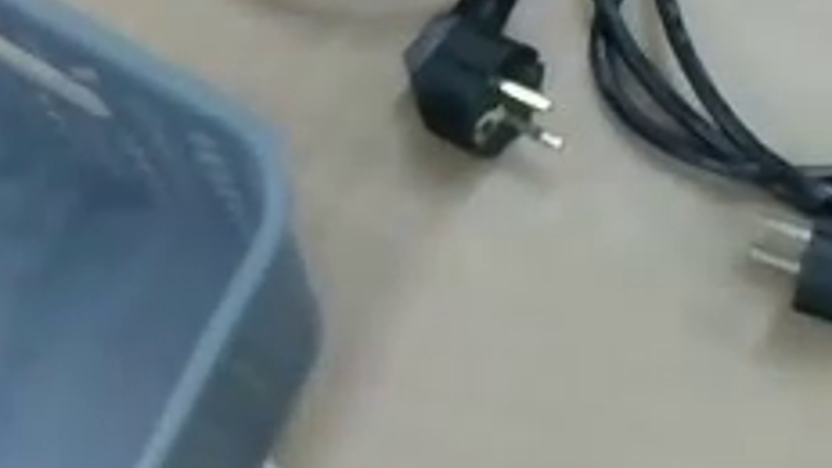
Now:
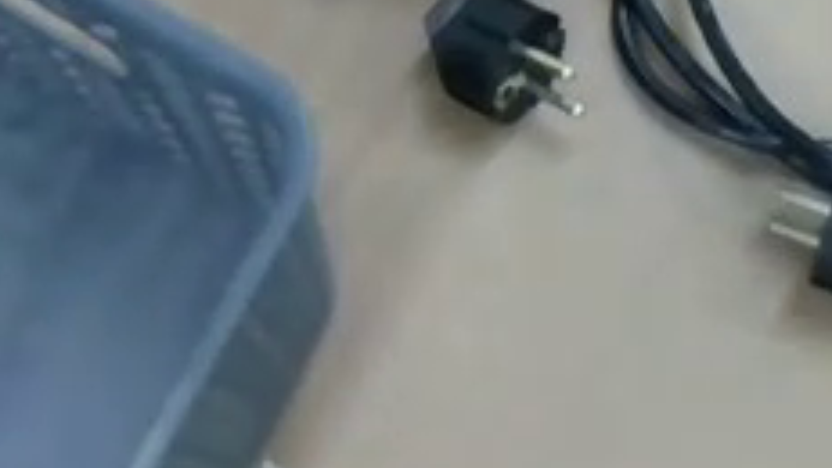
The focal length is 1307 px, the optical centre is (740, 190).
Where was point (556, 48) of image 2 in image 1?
[535, 81]
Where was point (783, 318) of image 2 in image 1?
[767, 342]
